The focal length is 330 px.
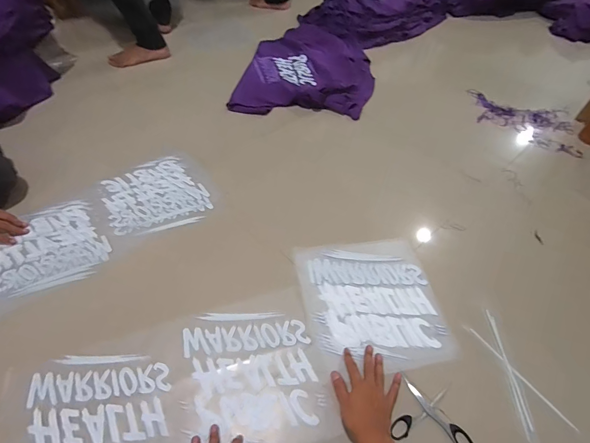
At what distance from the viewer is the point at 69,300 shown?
0.740 metres

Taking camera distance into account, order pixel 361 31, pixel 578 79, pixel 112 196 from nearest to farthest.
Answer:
pixel 112 196 → pixel 361 31 → pixel 578 79

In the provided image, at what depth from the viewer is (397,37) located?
1630mm

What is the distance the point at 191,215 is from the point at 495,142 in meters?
1.051

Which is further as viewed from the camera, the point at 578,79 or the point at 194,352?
the point at 578,79

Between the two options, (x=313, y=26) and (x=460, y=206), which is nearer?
(x=460, y=206)

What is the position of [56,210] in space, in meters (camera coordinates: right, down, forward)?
(-0.647, -0.030, 0.896)

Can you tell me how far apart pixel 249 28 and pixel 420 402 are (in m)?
1.671

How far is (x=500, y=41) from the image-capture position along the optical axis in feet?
6.467

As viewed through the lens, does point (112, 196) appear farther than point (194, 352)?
Yes

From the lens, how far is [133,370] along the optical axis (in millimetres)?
649

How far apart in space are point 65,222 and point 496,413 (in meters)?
1.058

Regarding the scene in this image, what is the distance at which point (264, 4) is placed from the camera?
70.28 inches

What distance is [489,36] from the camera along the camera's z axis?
199.0 centimetres

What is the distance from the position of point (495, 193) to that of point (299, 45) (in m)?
1.057

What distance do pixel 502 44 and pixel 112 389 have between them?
8.174 ft

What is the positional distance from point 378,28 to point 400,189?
3.018 feet

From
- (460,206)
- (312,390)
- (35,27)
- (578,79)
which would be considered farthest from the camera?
(578,79)

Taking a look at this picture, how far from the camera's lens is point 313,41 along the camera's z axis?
60.28 inches

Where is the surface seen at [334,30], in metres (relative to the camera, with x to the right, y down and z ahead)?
(0.191, -0.934, 1.616)

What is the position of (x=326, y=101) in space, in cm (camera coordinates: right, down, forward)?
(11.3, -42.9, 118.2)

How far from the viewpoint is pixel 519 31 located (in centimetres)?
190.3

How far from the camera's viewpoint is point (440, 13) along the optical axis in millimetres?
1777
